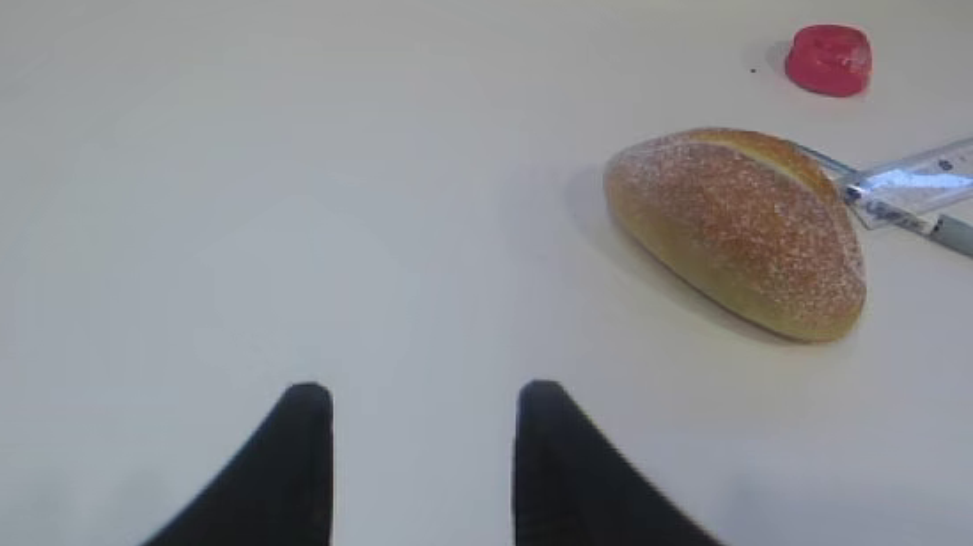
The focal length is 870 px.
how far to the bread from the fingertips approximately 10.2 in
